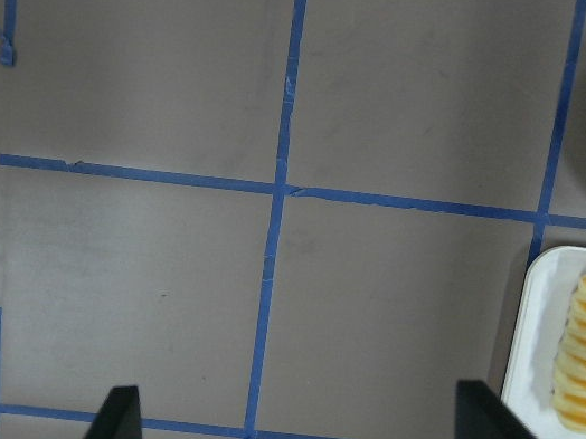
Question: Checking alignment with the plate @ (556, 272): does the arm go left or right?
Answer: Right, I think.

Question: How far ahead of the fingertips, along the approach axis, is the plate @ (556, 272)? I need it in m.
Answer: Roughly 0.310 metres.

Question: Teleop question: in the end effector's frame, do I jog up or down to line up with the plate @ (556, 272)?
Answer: Move down.

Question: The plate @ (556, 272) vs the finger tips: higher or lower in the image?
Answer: In the image, the plate @ (556, 272) appears higher than the finger tips.

